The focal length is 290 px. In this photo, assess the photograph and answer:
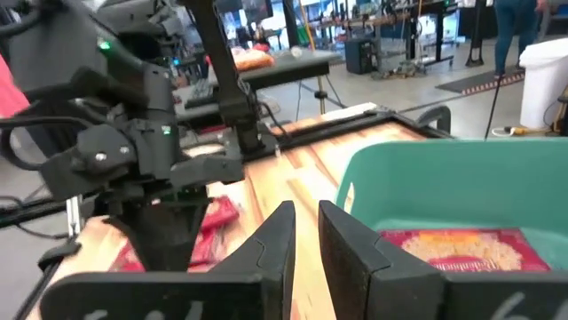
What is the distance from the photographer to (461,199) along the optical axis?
1.177 ft

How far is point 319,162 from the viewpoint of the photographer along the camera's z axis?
0.60m

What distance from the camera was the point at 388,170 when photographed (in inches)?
15.01

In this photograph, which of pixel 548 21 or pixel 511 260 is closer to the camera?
pixel 511 260

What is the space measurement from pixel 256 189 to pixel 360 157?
245 millimetres

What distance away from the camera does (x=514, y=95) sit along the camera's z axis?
2806 mm

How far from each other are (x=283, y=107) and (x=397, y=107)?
1.26 meters

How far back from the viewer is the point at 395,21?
162.20 inches

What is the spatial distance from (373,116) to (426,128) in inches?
5.86

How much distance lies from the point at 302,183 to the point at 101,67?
0.39 metres

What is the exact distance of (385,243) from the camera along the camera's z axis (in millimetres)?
71

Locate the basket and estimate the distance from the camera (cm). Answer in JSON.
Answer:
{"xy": [444, 187], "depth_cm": 36.3}

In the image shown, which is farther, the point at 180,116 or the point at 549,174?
the point at 180,116

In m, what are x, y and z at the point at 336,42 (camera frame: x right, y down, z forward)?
(0.972, -2.108, 5.047)

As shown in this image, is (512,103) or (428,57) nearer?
(512,103)

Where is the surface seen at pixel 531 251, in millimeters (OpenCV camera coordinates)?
(265, 95, 302)

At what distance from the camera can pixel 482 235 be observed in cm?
33.1

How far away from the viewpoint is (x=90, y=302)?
0.03m
